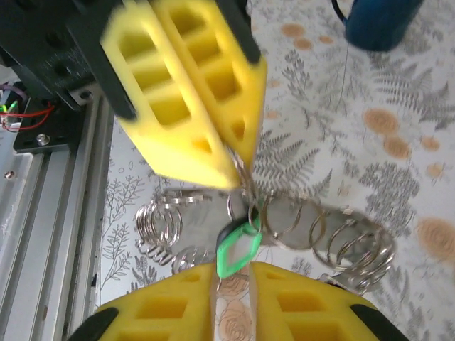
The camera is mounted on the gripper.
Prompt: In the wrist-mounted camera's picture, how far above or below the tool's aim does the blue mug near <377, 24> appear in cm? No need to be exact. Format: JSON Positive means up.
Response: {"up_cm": 9}

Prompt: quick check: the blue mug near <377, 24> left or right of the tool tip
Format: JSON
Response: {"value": "right"}

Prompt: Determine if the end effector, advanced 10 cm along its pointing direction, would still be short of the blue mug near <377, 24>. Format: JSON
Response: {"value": true}

